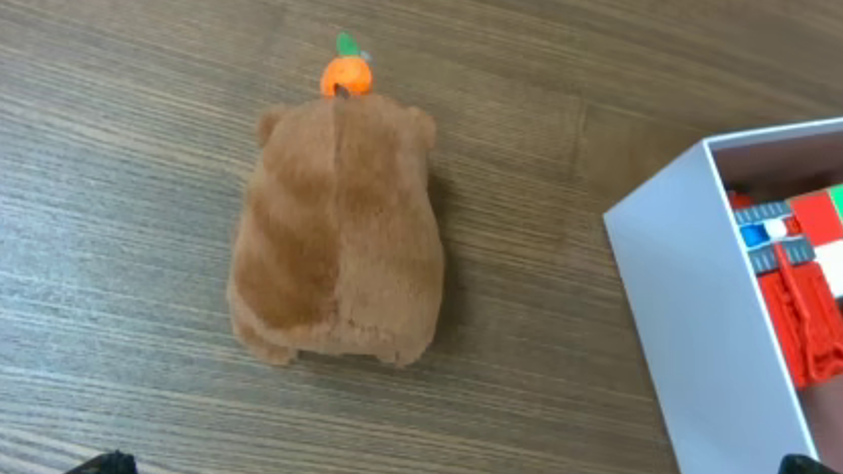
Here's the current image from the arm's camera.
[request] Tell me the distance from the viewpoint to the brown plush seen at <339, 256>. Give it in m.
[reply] 0.216
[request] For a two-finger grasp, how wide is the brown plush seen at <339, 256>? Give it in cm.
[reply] 6.9
